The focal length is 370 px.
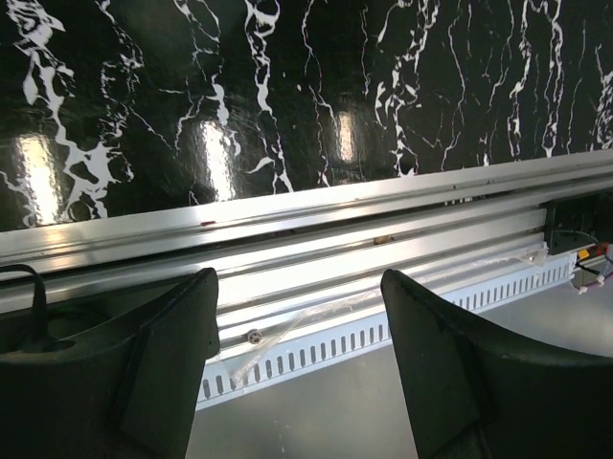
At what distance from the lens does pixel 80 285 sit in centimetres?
25.4

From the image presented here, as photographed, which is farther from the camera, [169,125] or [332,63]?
[332,63]

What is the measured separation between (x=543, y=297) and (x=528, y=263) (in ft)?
0.225

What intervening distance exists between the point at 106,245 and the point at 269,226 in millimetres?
119

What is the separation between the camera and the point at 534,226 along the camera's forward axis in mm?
451

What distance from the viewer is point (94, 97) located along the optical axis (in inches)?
9.28

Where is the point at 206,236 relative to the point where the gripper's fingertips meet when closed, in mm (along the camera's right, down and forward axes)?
(-76, -16, 137)

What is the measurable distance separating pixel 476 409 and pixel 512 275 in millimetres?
431

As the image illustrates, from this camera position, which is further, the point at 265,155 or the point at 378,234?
the point at 378,234

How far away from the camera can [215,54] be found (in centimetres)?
26.1

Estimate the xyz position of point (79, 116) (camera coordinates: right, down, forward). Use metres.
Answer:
(-0.145, -0.074, 0.235)

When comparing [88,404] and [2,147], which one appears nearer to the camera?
[88,404]

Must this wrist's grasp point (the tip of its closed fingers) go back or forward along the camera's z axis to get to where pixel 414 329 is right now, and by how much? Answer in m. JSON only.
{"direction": "back", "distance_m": 0.035}

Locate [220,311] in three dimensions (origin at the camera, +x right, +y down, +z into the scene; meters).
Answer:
(-0.071, 0.063, 0.302)

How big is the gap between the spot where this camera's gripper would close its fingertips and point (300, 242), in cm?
16.9

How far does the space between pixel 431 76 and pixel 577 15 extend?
0.217 m

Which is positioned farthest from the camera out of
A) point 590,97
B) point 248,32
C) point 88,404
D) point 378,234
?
point 590,97

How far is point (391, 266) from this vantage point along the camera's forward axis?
366mm

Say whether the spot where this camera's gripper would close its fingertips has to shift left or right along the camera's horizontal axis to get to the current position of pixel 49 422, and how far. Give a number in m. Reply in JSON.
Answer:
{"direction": "left", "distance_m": 0.037}

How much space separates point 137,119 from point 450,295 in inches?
13.65

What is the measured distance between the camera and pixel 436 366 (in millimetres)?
95

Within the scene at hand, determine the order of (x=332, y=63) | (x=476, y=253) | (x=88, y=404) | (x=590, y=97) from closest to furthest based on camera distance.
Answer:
(x=88, y=404)
(x=332, y=63)
(x=476, y=253)
(x=590, y=97)

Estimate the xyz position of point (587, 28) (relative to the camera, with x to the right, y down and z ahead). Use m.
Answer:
(0.317, -0.232, 0.419)

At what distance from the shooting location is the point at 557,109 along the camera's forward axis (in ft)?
1.399

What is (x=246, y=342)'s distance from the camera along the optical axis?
1.035ft

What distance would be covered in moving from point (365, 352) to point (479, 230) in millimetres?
183

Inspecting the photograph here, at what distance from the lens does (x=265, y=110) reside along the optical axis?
0.932 feet
